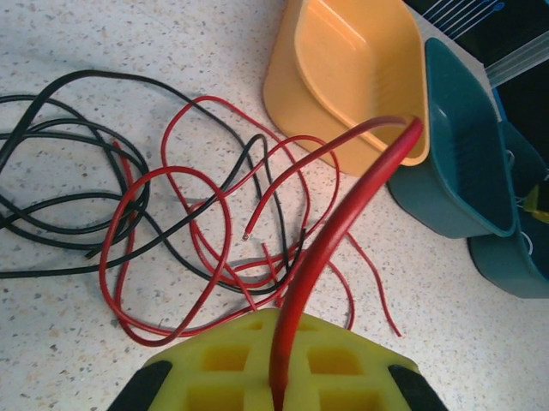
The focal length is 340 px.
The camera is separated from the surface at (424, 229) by 383 mm.
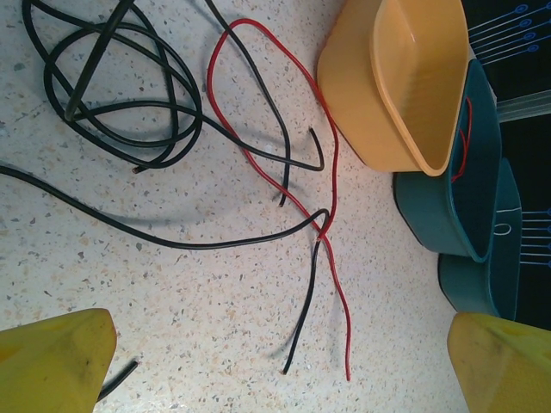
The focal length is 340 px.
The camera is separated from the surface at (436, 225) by 361 mm.
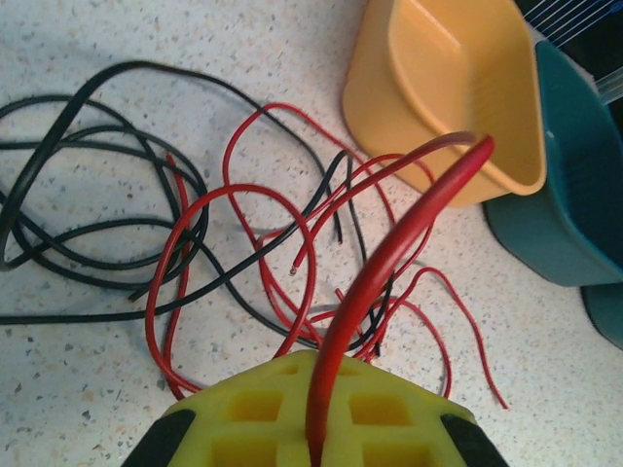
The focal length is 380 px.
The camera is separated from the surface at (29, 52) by 171 mm.
